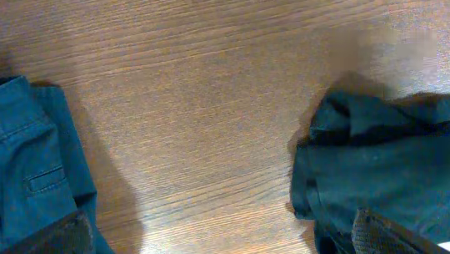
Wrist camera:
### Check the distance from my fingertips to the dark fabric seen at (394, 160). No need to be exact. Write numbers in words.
twenty-eight centimetres

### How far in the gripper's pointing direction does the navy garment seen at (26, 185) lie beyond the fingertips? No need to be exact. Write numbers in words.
twelve centimetres

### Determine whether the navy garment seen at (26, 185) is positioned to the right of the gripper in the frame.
no

